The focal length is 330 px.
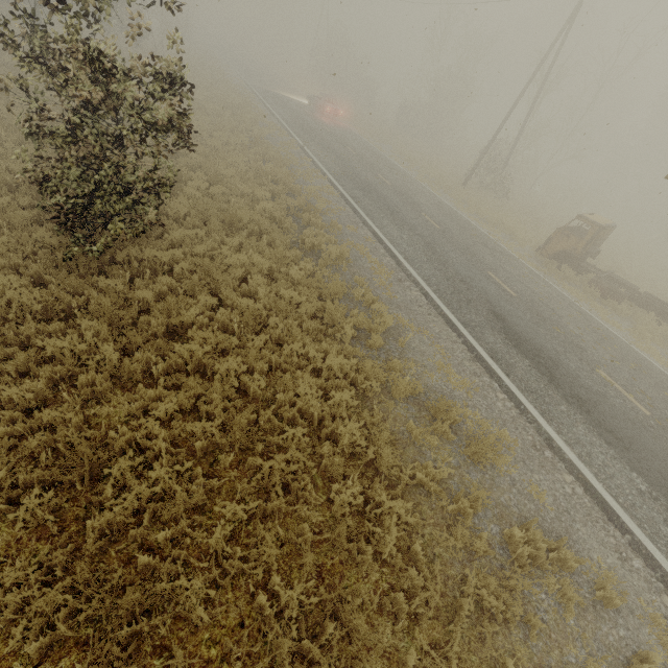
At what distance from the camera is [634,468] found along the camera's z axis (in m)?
6.97

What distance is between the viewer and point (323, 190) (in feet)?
49.6

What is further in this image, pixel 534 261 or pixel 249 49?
pixel 249 49

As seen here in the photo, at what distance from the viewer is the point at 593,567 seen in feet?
17.2

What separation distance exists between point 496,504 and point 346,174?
1639 centimetres

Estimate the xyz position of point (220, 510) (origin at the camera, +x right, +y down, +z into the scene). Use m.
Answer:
(-1.56, 2.43, 4.59)

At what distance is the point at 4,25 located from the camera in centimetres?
533

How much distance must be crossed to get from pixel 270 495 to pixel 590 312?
14.4 metres

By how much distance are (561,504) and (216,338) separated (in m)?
7.12

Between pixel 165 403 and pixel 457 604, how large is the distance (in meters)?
5.03

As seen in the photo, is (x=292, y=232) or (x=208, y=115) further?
(x=208, y=115)

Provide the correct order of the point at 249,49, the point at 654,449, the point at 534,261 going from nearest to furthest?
the point at 654,449
the point at 534,261
the point at 249,49

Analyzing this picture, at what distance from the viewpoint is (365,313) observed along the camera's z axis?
8.72 metres

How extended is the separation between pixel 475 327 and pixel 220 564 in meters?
8.25

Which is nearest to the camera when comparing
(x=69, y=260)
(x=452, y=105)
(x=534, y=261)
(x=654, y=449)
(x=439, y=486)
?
(x=439, y=486)

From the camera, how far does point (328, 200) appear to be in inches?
559

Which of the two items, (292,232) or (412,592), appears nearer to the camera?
(412,592)

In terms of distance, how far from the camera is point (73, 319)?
6.26 meters
